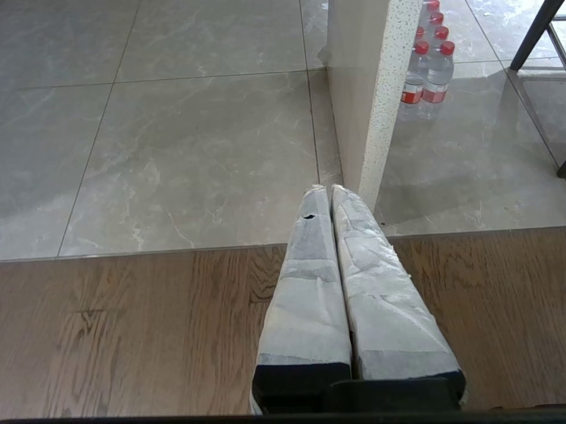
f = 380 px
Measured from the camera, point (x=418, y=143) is 102.2 cm away.
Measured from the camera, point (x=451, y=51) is 90.6 cm away.
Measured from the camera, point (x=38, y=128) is 112.8 cm away.
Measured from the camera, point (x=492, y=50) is 123.6 cm away.
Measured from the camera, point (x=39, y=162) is 104.9 cm away.
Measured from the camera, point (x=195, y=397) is 70.4 cm away.
